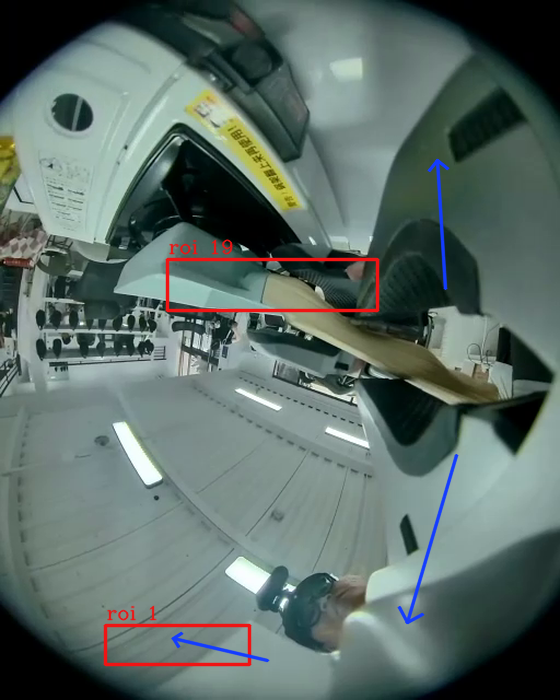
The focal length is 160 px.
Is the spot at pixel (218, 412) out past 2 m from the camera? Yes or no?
Yes
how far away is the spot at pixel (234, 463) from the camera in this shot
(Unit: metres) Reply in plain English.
Maybe 2.01 m.
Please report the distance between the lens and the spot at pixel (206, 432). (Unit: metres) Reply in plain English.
About 2.50 m.
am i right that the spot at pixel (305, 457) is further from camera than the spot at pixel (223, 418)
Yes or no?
No
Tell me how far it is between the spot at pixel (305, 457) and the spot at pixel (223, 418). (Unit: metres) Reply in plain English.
About 1.72 m, straight-line.
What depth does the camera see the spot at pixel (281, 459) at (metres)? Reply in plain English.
Depth: 2.26 m.
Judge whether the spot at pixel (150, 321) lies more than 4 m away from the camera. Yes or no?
No
